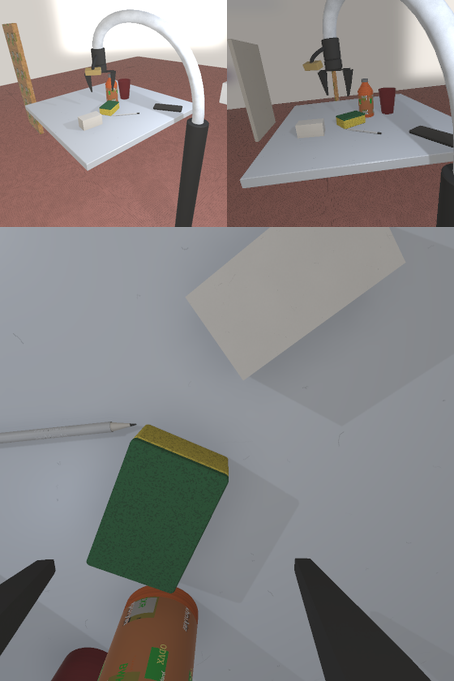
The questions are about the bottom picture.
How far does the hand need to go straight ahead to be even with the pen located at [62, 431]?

11.8 cm

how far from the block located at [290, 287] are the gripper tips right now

14.3 cm

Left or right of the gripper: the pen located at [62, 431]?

Left

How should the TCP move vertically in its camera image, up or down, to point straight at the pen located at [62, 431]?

Up

